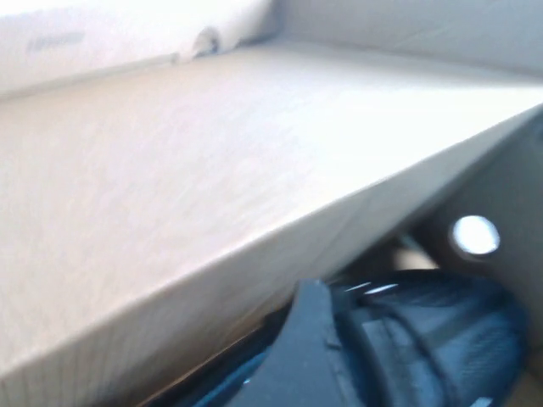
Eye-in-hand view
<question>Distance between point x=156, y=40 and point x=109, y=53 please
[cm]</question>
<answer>3.4</answer>
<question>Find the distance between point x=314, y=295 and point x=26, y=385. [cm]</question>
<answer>8.1</answer>
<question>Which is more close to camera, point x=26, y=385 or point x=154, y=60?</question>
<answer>point x=26, y=385</answer>
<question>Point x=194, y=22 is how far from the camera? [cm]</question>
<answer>34.4</answer>
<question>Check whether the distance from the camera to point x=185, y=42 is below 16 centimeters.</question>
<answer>no</answer>
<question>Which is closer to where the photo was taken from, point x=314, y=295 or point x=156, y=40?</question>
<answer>point x=314, y=295</answer>
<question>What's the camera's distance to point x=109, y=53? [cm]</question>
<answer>31.3</answer>
